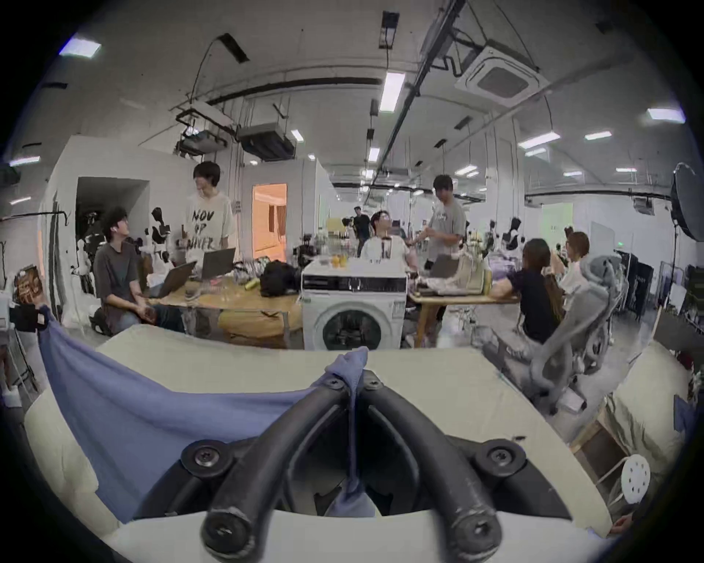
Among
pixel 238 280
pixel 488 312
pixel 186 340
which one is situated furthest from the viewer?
pixel 488 312

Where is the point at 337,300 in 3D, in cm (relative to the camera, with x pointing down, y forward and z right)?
(9.9, 113.0, -7.6)

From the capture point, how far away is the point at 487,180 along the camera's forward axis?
4946 mm

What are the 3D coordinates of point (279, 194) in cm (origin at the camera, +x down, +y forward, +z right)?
(-257.9, 558.2, -212.1)

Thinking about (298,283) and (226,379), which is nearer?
(226,379)

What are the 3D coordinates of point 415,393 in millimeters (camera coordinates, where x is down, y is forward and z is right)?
(384, 632, 221)

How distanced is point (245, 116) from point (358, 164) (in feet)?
14.656

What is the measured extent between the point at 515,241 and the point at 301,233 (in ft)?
17.378

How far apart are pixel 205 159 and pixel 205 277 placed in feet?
18.793

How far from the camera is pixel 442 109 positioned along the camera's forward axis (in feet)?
14.884

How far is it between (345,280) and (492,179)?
6.291 meters

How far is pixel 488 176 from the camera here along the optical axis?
4863 millimetres

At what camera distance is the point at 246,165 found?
5123mm

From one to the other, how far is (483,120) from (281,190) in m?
6.842

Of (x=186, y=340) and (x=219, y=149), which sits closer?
(x=186, y=340)

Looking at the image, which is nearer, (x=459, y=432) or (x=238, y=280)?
(x=459, y=432)

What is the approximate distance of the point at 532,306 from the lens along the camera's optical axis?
0.879 m

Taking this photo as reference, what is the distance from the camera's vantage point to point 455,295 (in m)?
1.136

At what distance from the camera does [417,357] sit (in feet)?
2.805

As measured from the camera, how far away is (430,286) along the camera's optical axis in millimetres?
1180

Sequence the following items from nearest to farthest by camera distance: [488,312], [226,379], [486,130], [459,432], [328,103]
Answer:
[459,432]
[226,379]
[488,312]
[486,130]
[328,103]

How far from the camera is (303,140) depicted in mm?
6490

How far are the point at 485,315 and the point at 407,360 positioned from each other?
239.6 centimetres
